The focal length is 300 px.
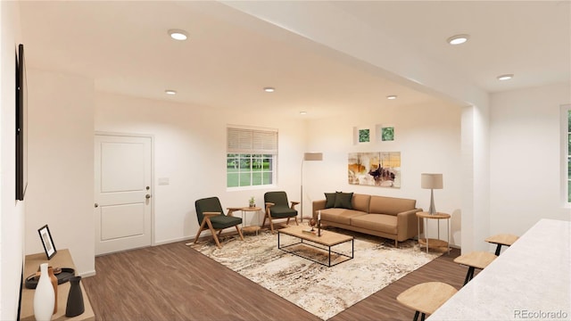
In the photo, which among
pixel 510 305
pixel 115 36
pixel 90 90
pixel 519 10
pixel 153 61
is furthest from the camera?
pixel 90 90

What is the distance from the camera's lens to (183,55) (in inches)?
116

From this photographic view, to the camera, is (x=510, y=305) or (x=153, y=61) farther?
(x=153, y=61)

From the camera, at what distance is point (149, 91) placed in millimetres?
4461

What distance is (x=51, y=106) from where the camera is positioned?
3.47 meters

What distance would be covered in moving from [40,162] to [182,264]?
2.13m

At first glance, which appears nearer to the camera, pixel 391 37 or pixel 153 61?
pixel 391 37

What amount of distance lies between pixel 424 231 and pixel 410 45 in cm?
382

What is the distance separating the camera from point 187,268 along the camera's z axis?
4.04 meters

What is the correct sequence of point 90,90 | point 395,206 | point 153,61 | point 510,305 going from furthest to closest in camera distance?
1. point 395,206
2. point 90,90
3. point 153,61
4. point 510,305

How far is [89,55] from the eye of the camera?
297 centimetres

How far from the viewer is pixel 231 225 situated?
511cm

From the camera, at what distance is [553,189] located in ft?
13.2

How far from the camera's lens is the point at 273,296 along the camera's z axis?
322cm

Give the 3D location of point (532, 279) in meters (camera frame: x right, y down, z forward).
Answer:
(1.12, 0.54, 1.36)

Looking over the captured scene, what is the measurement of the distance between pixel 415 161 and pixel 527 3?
12.5 ft

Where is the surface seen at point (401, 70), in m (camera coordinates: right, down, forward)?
(1.03, -0.80, 2.65)

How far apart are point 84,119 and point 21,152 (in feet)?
8.32

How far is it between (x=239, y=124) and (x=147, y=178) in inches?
82.3

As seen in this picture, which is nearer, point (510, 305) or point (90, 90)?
point (510, 305)

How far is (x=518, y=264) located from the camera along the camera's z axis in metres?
1.54

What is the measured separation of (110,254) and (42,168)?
183 centimetres

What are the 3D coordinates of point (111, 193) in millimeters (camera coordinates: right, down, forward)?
(-2736, 513, 4707)
